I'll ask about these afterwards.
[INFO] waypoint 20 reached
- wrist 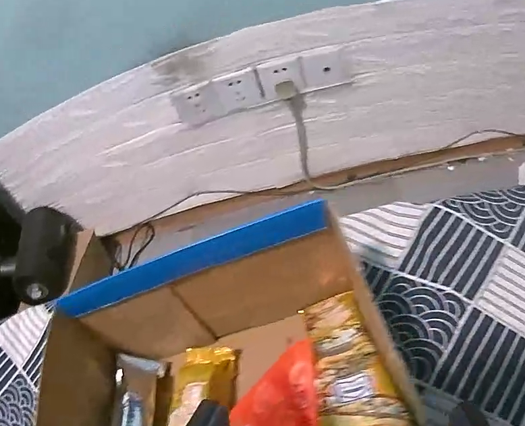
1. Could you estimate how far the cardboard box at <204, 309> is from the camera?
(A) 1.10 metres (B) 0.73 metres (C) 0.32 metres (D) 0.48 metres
C
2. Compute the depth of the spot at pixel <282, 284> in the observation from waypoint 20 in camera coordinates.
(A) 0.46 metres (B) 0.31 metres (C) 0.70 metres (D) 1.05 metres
B
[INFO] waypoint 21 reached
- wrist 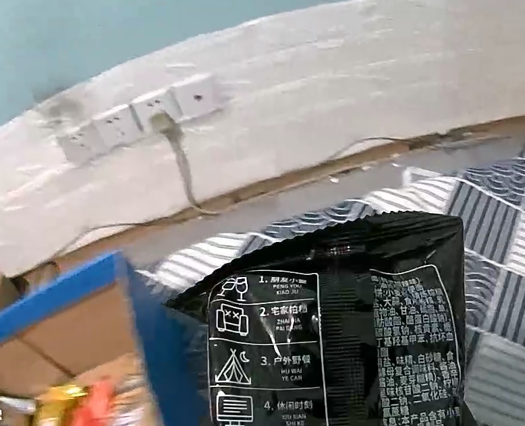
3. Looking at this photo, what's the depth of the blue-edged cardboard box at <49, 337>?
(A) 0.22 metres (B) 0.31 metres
B
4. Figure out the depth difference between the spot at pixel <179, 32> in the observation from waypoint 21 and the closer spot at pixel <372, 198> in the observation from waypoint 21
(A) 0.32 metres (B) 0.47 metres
A
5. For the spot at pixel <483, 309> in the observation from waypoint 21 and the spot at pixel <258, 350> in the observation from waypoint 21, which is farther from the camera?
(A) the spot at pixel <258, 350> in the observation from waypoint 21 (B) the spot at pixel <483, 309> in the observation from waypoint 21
B
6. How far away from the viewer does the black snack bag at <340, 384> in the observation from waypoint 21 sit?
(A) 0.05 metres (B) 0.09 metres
B
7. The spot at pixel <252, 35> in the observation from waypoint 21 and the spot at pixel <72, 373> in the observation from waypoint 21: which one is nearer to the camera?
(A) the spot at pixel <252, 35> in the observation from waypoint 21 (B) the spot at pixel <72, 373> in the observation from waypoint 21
B
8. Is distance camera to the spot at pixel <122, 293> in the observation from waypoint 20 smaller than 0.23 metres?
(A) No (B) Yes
A
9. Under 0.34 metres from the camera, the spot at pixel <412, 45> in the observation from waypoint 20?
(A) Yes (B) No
B
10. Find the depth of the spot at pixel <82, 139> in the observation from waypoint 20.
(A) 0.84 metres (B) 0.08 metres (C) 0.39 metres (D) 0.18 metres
A
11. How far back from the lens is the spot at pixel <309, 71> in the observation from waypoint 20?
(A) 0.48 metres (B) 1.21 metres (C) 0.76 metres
C
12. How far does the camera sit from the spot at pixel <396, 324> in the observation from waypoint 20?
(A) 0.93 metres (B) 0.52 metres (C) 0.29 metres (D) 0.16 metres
C
